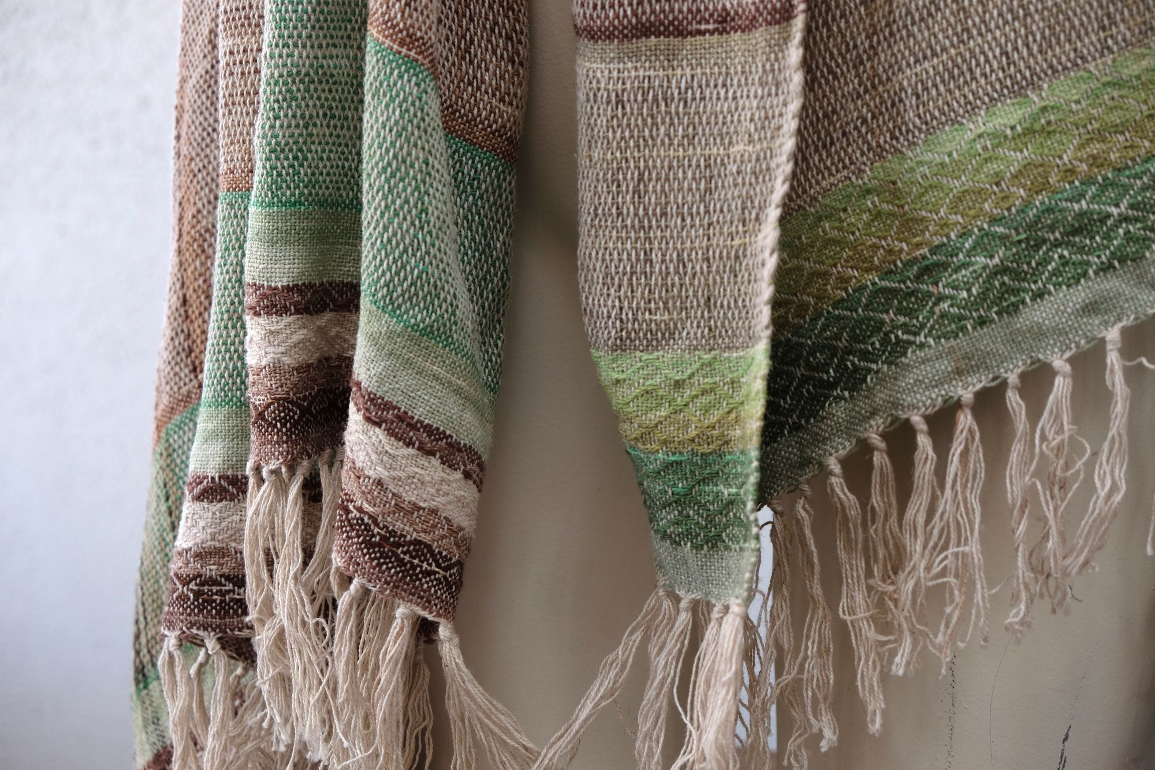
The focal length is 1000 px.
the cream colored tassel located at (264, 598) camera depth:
15.1 in.
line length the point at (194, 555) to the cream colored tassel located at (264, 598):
1.4 in.
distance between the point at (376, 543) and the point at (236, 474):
3.3 in.
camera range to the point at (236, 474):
15.6 in.
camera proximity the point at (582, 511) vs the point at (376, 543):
The point at (376, 543).
